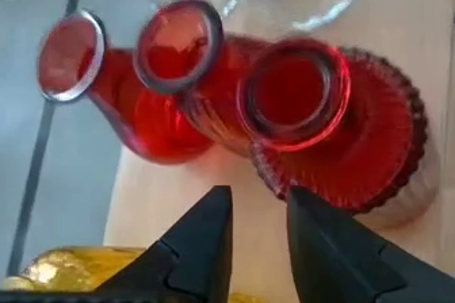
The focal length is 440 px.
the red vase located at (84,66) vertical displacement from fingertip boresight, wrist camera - 16 mm up
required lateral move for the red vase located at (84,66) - Left
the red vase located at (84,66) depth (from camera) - 191 mm
